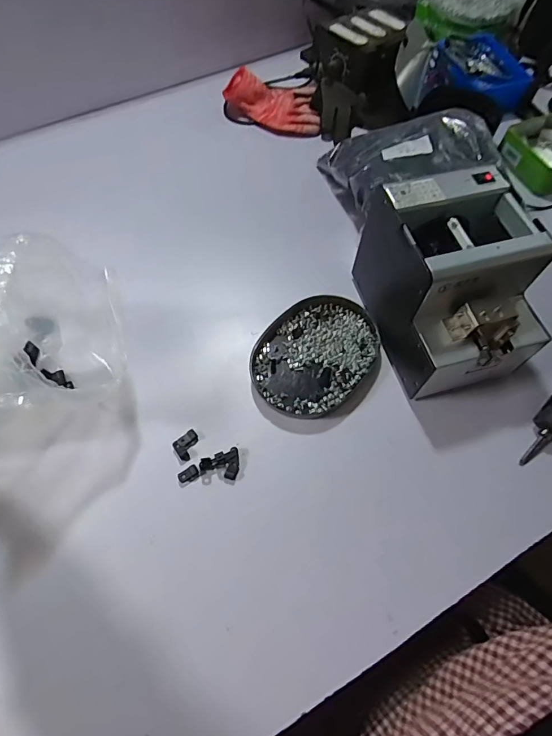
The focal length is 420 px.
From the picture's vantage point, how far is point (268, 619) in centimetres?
37.9

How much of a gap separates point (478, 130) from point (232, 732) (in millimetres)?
669

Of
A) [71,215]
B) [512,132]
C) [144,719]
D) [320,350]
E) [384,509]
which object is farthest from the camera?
[71,215]

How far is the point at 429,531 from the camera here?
42.1 cm

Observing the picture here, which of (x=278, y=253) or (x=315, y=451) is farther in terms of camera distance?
(x=278, y=253)

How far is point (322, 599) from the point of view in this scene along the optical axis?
391mm

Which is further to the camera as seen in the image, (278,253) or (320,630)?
(278,253)

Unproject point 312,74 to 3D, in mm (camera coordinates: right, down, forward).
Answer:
(58, -466, 667)

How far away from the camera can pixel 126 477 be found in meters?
0.421

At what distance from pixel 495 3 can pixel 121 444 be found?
2.903 ft

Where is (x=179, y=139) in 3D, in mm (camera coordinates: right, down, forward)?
(-169, -402, 734)

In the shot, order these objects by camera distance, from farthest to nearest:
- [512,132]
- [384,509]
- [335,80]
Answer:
[335,80] > [512,132] > [384,509]

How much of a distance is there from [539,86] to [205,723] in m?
0.917

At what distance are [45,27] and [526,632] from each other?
3.086 feet

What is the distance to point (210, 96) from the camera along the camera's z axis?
2.262ft

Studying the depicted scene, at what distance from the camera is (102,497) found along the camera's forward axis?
411 millimetres

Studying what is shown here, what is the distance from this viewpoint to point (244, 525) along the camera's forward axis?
1.350 feet

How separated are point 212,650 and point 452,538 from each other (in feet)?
0.797

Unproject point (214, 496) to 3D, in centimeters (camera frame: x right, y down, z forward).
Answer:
(-6.0, 12.7, 41.8)

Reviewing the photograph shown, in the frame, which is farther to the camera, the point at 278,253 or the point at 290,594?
the point at 278,253

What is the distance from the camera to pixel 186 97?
0.703 m

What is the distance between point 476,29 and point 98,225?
0.739 meters

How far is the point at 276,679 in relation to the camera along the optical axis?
35.6 centimetres
